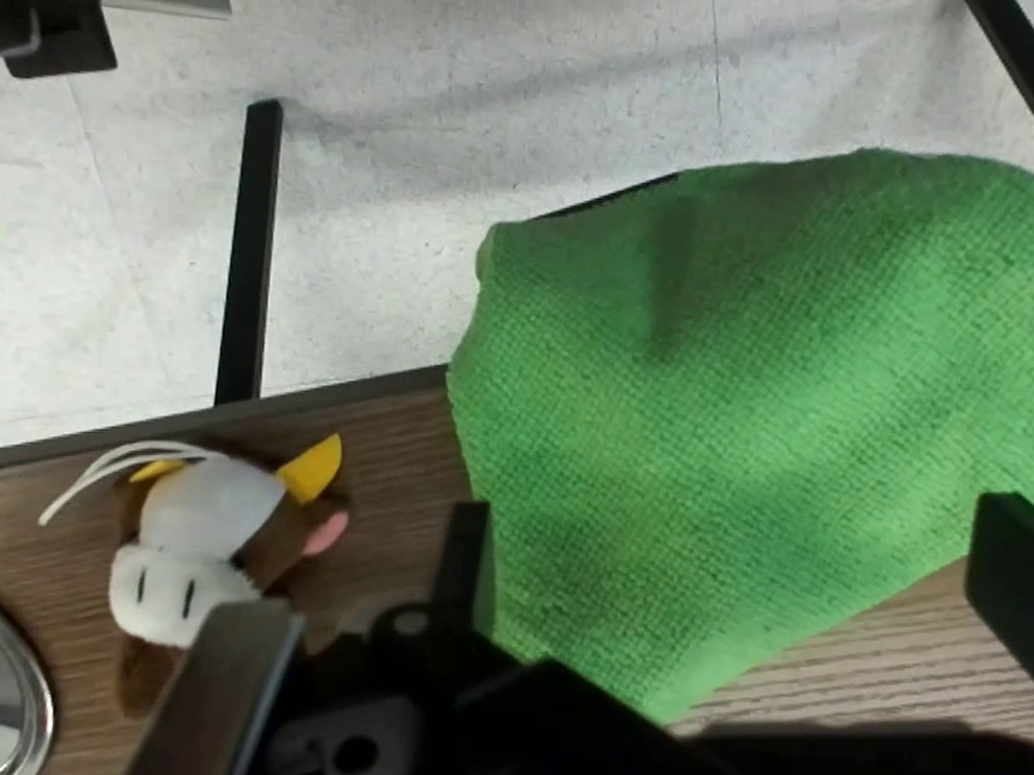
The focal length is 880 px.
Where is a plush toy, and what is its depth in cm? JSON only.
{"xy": [225, 521], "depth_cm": 20.2}
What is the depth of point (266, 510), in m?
0.21
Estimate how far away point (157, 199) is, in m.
0.95
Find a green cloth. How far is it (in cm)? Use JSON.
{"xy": [797, 350], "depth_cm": 17.8}
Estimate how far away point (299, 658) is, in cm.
10.8
